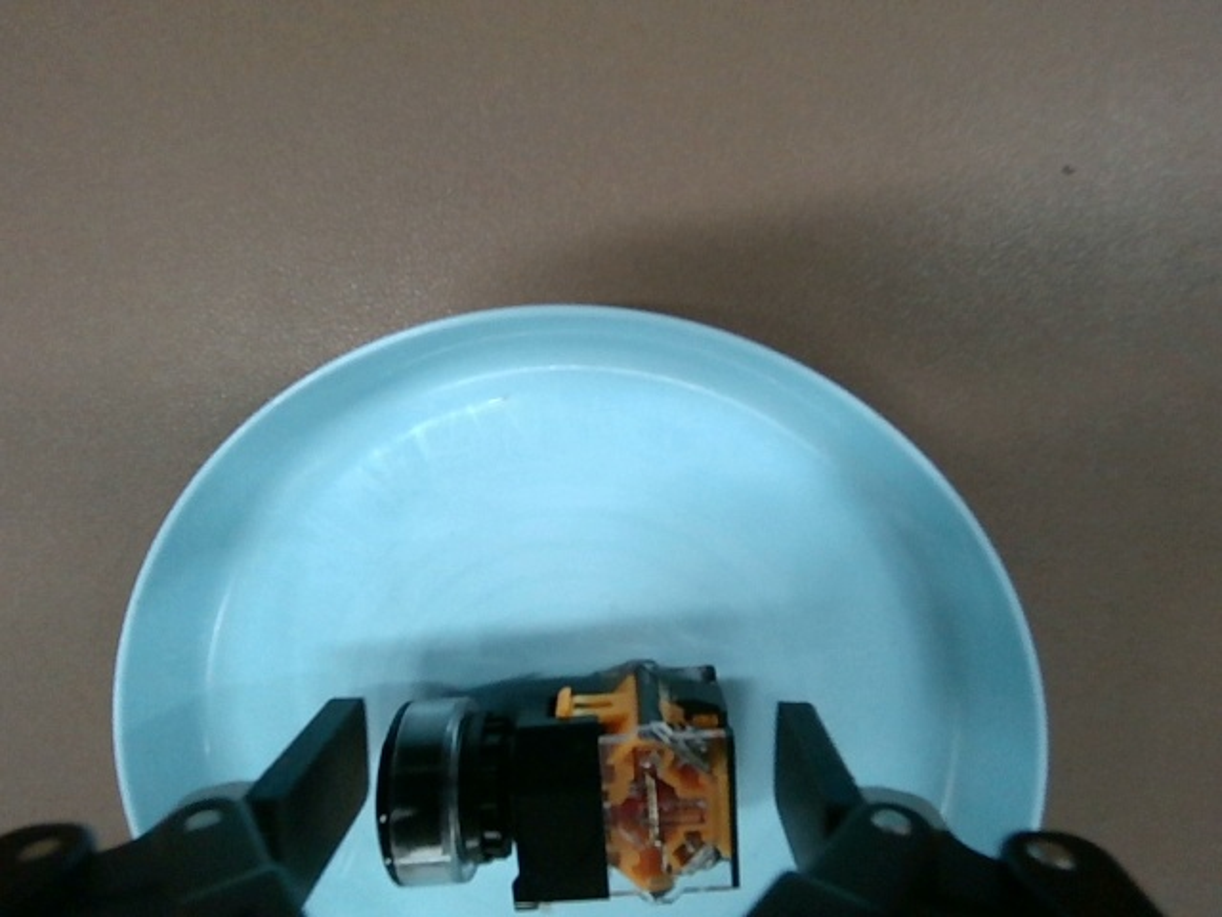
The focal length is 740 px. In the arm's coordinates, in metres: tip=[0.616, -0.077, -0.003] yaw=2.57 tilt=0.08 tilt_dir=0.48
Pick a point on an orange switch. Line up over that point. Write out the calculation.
Orange switch: pixel (631, 784)
Going straight down, the gripper lands at: (570, 746)
Gap right in the picture ~ 0.015 m
Gap up in the picture ~ 0.007 m (as if seen from straight overhead; perspective puts the point's pixel below the landing spot)
Picture right, in the arm's axes = (cos(yaw), sin(yaw)) = (cos(2.57), sin(2.57)) = (-0.841, 0.541)
Picture up, in the arm's axes = (-sin(yaw), cos(yaw)) = (-0.541, -0.841)
Move = gap right * picture right + gap up * picture up = 0.015 * (-0.841, 0.541) + 0.007 * (-0.541, -0.841) = (-0.016, 0.002) m
Goal = tip + move = (0.616, -0.077) + (-0.016, 0.002) = (0.600, -0.075) m
Length of the move = sqrt((-0.016)**2 + 0.002**2) = 0.016 m
Already lined up (within 0.02 m)? 0.016 < 0.02, so yes
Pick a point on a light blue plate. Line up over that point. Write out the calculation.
Light blue plate: pixel (575, 480)
Going straight down, the gripper lands at: (570, 746)
Gap right in the picture ~ 0.003 m
Gap up in the picture ~ 0.062 m
Picture right, in the arm's axes = (cos(yaw), sin(yaw)) = (cos(2.57), sin(2.57)) = (-0.841, 0.541)
Picture up, in the arm's axes = (-sin(yaw), cos(yaw)) = (-0.541, -0.841)
Move = gap right * picture right + gap up * picture up = 0.003 * (-0.841, 0.541) + 0.062 * (-0.541, -0.841) = (-0.036, -0.051) m
Goal = tip + move = (0.616, -0.077) + (-0.036, -0.051) = (0.580, -0.128) m
Length of the move = sqrt((-0.036)**2 + (-0.051)**2) = 0.062 m
Already lined up (within 0.02 m)? 0.062 >= 0.02, so no
